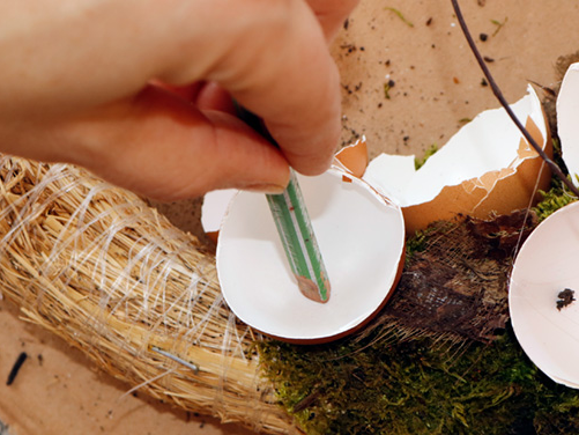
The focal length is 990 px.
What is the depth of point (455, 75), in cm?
27.5
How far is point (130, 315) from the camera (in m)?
0.227
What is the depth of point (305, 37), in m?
0.137
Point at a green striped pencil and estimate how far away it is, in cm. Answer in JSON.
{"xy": [295, 228], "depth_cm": 19.5}
